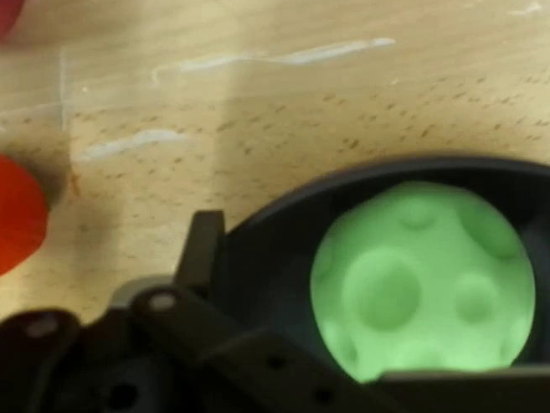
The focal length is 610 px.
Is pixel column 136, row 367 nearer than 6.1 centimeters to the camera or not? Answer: no
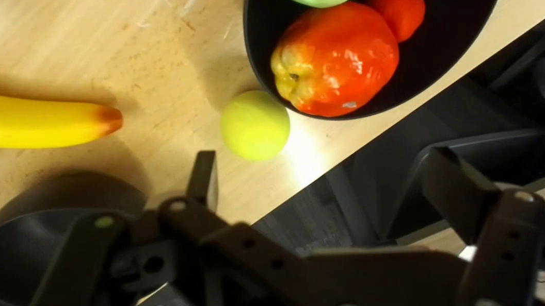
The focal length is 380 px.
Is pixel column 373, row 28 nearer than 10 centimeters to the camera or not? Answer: no
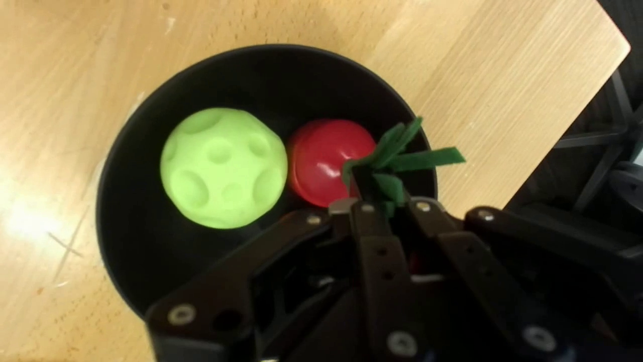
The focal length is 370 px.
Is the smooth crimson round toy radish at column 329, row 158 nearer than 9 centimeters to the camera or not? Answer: no
